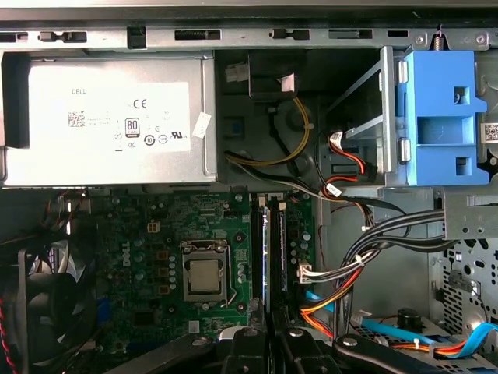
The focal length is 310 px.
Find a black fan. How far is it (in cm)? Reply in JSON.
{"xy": [49, 308], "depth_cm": 21.6}
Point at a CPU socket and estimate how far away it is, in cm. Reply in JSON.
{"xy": [205, 259], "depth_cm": 32.9}
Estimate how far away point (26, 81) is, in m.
0.187
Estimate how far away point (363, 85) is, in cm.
23.5
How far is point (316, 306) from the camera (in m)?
0.293
